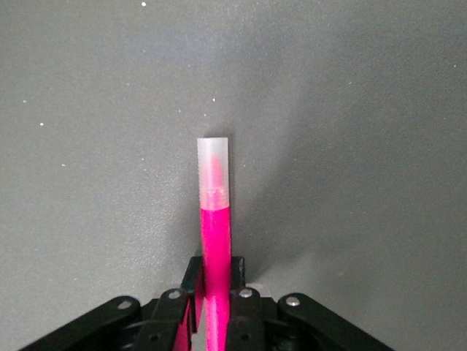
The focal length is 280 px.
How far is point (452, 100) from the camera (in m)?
0.138
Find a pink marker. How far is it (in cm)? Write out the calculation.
Location: (214, 227)
Edges: (202, 244), (230, 243)
Apparent span = sqrt((230 - 202)**2 + (244 - 243)**2) = 28 px
True span ~ 1.5 cm
Depth = focal length * true span / apparent span = 280 * 1.5 / 28 = 15.0 cm
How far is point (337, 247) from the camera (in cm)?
15.4
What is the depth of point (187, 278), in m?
0.136
